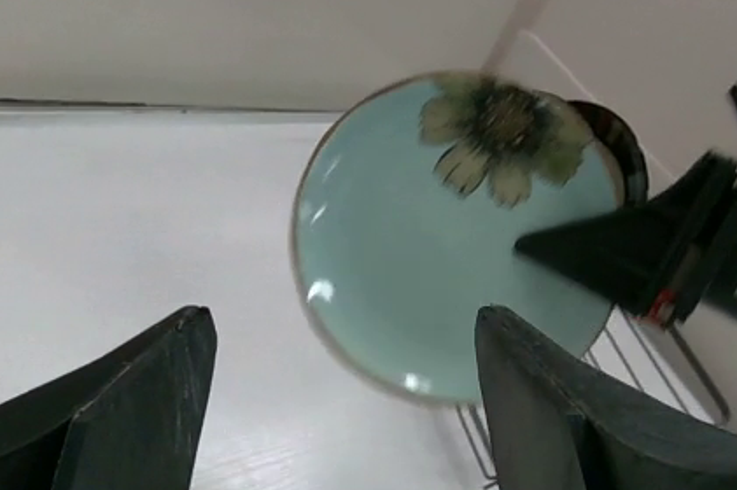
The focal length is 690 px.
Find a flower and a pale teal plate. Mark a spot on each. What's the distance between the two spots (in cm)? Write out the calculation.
Flower: pixel (510, 132), depth: about 40.7 cm
Pale teal plate: pixel (401, 254), depth: about 40.8 cm
Gap in the image plane: about 9.7 cm
Depth gap = 40.8 - 40.7 = 0.1 cm
Distance = sqrt(gap in the image plane^2 + depth gap^2) = sqrt(9.7^2 + 0.1^2) = 9.7 cm
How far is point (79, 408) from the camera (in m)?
0.09
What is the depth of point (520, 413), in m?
0.11
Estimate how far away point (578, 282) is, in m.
0.40
